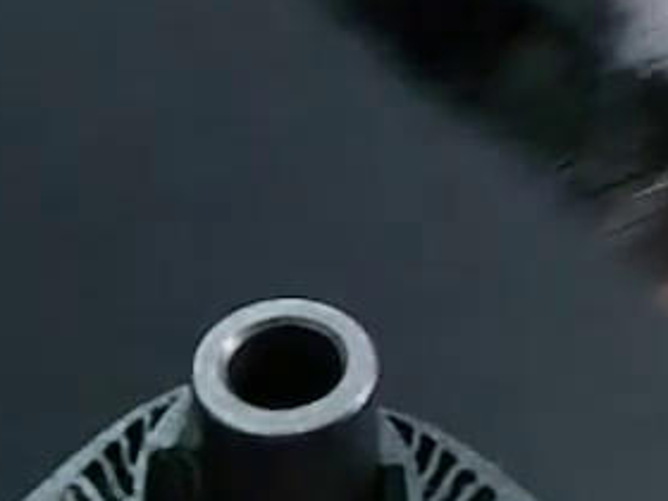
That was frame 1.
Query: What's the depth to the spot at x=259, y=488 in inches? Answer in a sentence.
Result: The camera's distance to the spot at x=259, y=488 comes out to 4.5 inches.
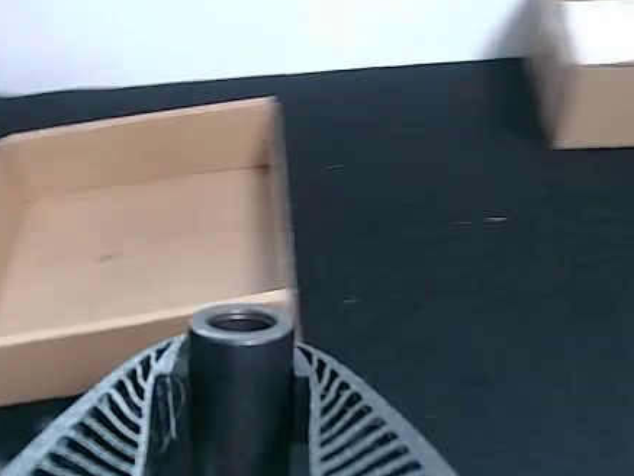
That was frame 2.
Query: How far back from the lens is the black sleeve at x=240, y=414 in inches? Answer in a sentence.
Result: From where the picture was taken, the black sleeve at x=240, y=414 is about 4.5 inches away.
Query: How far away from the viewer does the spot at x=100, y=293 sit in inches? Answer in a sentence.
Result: The depth of the spot at x=100, y=293 is 12.7 inches.
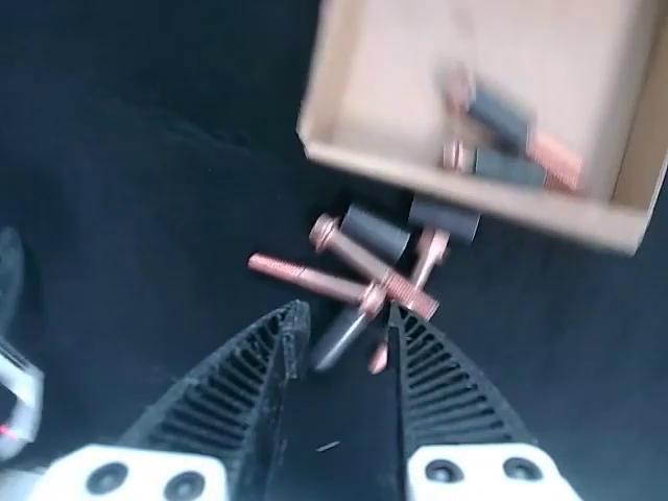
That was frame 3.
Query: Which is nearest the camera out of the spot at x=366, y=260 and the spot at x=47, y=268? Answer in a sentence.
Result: Measured from the camera, the closer of the spot at x=366, y=260 and the spot at x=47, y=268 is the spot at x=366, y=260.
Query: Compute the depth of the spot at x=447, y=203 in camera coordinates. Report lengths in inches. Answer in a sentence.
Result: Along the camera's viewing axis, the spot at x=447, y=203 is 9.7 inches out.
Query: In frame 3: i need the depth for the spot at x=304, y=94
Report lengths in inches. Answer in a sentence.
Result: From where the picture was taken, the spot at x=304, y=94 is about 10.6 inches away.
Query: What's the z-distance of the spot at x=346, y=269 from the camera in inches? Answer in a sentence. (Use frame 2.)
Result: The camera is separated from the spot at x=346, y=269 by 13.0 inches.
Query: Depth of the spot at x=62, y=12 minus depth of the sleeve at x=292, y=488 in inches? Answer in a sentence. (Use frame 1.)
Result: The depth of the spot at x=62, y=12 minus the depth of the sleeve at x=292, y=488 comes out to 9.1 inches.
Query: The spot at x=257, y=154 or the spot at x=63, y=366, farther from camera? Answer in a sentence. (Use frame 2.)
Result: Between the spot at x=63, y=366 and the spot at x=257, y=154, the one that lies farther from the camera is the spot at x=257, y=154.
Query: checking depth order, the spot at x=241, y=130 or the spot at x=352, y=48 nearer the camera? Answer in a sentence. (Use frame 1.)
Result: In the depth comparison of the spot at x=241, y=130 and the spot at x=352, y=48, the closer one is the spot at x=241, y=130.
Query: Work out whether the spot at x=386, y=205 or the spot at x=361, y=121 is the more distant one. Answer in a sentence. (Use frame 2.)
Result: Of the spot at x=386, y=205 and the spot at x=361, y=121, the one with the larger depth is the spot at x=361, y=121.
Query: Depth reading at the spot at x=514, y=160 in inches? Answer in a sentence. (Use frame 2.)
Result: The distance from the camera to the spot at x=514, y=160 is 14.8 inches.
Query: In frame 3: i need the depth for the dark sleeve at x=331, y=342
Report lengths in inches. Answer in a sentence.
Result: The dark sleeve at x=331, y=342 sits 10.2 inches from the camera.
